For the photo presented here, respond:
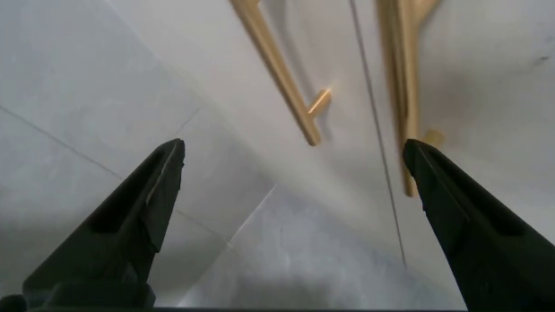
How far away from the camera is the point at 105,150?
19.55 inches

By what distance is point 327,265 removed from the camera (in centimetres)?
73.3

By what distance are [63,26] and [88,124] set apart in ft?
0.471

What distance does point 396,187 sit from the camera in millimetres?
244

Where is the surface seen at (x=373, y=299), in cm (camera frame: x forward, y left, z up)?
(65.4, -21.1, -31.5)

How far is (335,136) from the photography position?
239 mm

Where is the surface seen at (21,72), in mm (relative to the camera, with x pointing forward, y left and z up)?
(385, 338, 111)

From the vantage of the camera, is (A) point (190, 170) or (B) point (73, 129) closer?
(B) point (73, 129)

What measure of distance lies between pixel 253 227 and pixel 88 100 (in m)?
0.562

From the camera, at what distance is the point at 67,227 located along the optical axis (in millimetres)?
513

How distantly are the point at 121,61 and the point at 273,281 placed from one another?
2.039 feet

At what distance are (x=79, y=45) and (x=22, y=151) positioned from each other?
0.176 meters

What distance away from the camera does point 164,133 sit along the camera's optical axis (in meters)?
0.547

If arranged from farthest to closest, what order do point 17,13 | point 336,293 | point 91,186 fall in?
point 336,293 > point 91,186 > point 17,13

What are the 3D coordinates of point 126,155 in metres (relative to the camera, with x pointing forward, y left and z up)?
(0.525, 0.269, 0.001)

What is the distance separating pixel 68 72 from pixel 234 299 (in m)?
0.677

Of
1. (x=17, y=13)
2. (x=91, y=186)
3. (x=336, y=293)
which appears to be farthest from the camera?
(x=336, y=293)

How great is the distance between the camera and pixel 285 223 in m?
0.834

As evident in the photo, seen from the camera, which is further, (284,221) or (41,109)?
(284,221)

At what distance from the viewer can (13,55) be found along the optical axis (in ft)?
1.226

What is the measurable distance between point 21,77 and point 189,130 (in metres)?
0.262

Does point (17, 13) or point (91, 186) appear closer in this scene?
point (17, 13)

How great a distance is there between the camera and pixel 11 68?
37.8 centimetres
